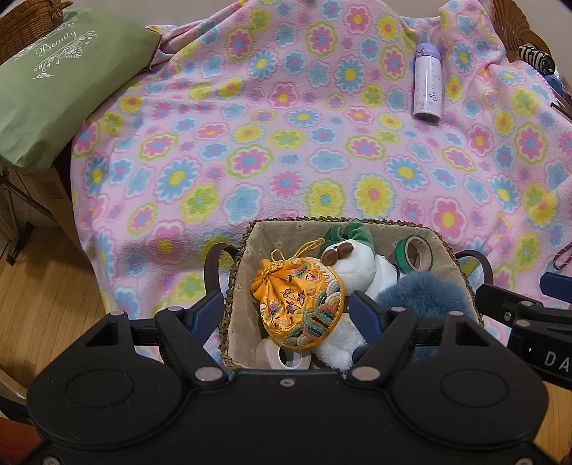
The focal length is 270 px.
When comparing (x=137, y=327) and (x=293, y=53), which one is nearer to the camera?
(x=137, y=327)

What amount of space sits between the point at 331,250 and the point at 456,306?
0.430ft

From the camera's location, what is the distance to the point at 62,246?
3.122ft

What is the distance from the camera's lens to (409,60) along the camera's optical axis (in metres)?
0.461

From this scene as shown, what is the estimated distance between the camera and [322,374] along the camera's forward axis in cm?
6.0

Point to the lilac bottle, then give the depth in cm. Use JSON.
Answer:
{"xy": [427, 84], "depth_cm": 44.0}

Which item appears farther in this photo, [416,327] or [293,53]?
[293,53]

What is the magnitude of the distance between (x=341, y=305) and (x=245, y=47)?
21.42 inches

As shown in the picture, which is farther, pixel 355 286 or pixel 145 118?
pixel 145 118

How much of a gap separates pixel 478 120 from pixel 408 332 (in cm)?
53.1

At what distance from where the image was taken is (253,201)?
0.320m

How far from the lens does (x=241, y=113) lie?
1.556 feet

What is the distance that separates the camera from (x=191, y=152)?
1.249 ft

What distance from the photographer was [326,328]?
0.203 metres

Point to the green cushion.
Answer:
(54, 82)

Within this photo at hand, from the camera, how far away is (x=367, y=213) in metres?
0.314

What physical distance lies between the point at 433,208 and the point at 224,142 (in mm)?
331

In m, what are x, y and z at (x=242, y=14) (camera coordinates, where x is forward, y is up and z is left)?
(0.414, 0.460, 0.097)

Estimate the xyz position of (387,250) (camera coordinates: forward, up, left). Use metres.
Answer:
(0.305, -0.020, -0.119)
